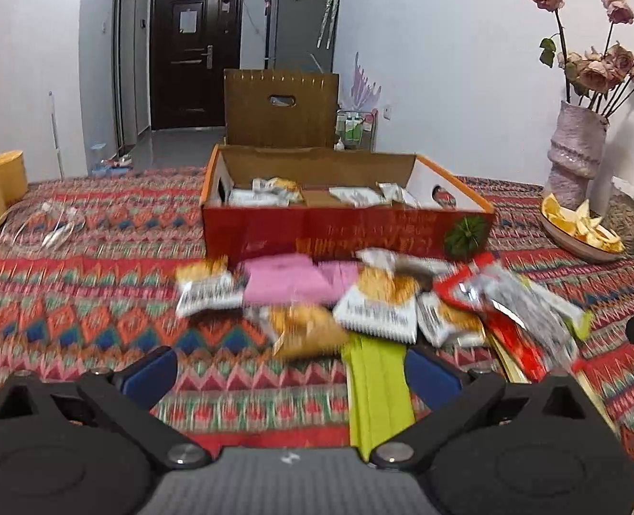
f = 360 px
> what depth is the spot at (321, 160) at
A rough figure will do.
approximately 54 cm
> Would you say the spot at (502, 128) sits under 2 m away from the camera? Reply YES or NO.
YES
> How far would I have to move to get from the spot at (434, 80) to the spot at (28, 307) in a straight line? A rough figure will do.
approximately 160 cm
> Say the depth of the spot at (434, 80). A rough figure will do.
approximately 137 cm
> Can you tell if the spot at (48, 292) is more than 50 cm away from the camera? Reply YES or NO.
NO
